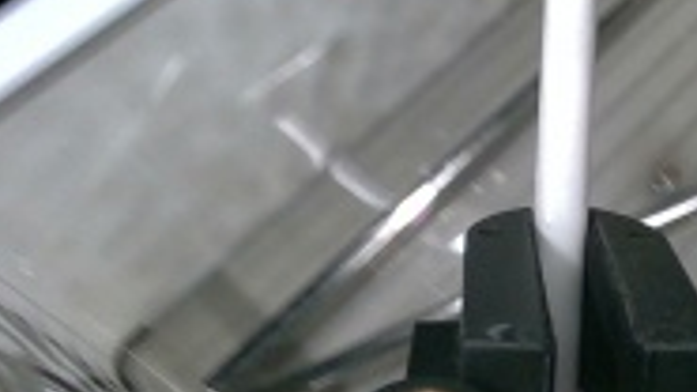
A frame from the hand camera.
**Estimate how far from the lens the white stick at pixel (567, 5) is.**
Approx. 9.7 centimeters

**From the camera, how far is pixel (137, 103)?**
Approx. 18.4 centimeters

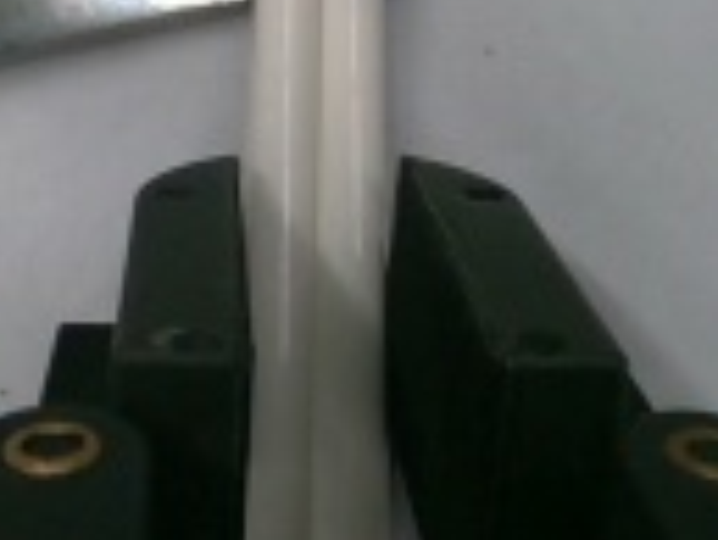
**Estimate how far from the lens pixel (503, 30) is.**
Approx. 12.0 centimeters

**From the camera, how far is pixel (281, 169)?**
Approx. 9.1 centimeters

